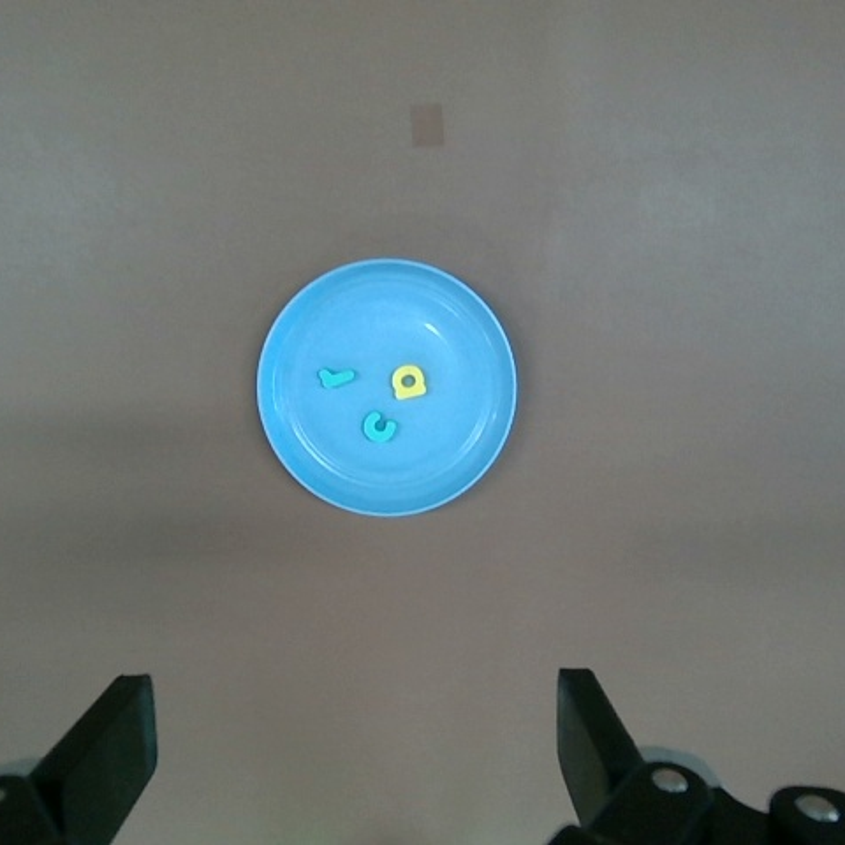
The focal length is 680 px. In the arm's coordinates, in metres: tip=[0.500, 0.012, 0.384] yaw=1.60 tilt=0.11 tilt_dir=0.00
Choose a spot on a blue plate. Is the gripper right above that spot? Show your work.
Blue plate: pixel (388, 365)
Where the gripper would land: (391, 414)
Error right in the picture ~ -0.002 m
Error up in the picture ~ 0.039 m
Picture right, in the arm's axes = (cos(yaw), sin(yaw)) = (cos(1.60), sin(1.60)) = (-0.029, 1.000)
Picture up, in the arm's axes = (-sin(yaw), cos(yaw)) = (-1.000, -0.029)
Move = error right * picture right + error up * picture up = -0.002 * (-0.029, 1.000) + 0.039 * (-1.000, -0.029) = (-0.039, -0.003) m
Goal = tip + move = (0.500, 0.012) + (-0.039, -0.003) = (0.461, 0.009) m
Length of the move = sqrt((-0.039)**2 + (-0.003)**2) = 0.039 m
Lined up (within 0.02 m)? 0.039 >= 0.02, so no
